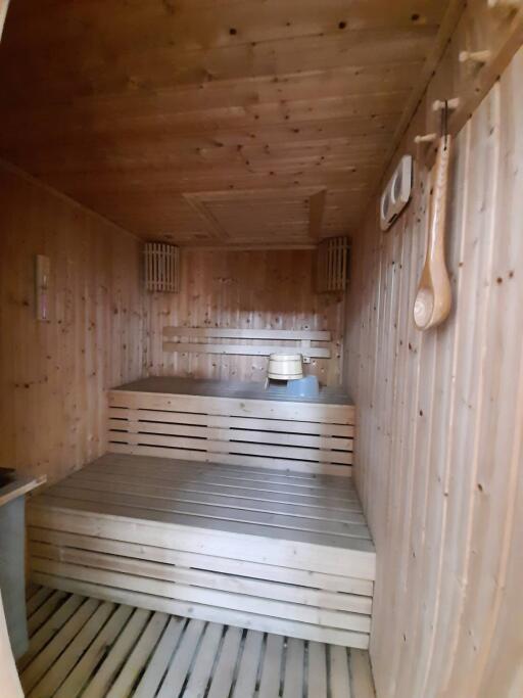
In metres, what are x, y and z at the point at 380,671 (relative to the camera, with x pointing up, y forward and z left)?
(-1.30, 1.22, -0.48)

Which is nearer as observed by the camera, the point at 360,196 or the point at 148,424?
the point at 360,196

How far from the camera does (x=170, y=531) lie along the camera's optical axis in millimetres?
1585

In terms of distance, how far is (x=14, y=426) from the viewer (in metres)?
1.70

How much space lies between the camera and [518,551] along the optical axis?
1.70 ft

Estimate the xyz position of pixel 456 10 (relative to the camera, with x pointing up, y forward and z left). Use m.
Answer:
(0.90, 0.80, -0.52)

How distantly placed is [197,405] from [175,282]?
146cm

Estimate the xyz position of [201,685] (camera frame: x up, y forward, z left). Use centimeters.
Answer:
(-140, 126, 25)

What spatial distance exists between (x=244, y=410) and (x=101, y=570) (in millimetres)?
1245

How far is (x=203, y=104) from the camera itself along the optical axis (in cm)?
119

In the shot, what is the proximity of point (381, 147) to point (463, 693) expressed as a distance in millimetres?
1885

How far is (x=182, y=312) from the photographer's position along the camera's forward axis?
335cm

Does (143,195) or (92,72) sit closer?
(92,72)

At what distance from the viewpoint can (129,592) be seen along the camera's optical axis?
1.64m

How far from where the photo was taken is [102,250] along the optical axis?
2467mm

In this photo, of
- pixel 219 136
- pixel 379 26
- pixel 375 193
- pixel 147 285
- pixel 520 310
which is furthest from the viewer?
pixel 147 285

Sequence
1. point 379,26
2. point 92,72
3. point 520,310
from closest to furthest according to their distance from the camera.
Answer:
point 520,310
point 379,26
point 92,72

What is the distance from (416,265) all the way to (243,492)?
1.62 m

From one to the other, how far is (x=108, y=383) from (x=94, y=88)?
202cm

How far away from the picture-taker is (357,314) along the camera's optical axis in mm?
2350

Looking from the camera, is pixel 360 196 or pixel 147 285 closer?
pixel 360 196

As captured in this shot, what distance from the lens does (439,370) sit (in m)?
0.85

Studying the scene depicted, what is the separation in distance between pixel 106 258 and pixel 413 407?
253 cm
